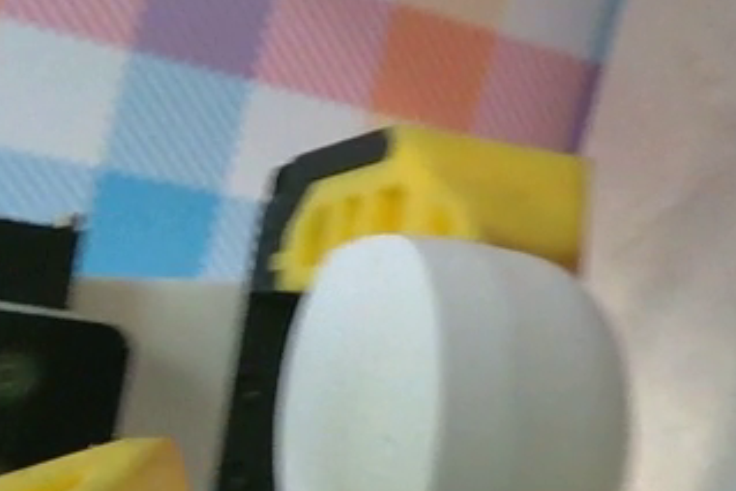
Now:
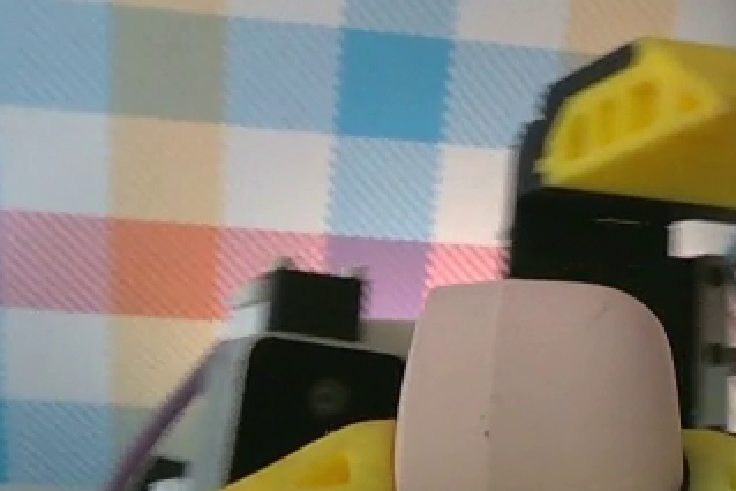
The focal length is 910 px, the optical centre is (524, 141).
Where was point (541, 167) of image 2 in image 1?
moved
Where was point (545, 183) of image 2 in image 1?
moved
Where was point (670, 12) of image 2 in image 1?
hidden
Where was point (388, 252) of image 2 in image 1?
hidden
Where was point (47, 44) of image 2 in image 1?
out of view
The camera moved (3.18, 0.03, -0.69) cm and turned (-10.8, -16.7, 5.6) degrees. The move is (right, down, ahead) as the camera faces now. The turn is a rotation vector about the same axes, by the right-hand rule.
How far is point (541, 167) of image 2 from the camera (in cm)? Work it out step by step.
Match in image 1: it moved, so can't triangulate
Depth by eye ≈ 21.2 cm
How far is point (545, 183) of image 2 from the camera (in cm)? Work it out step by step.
Match in image 1: it moved, so can't triangulate
Depth by eye ≈ 20.9 cm
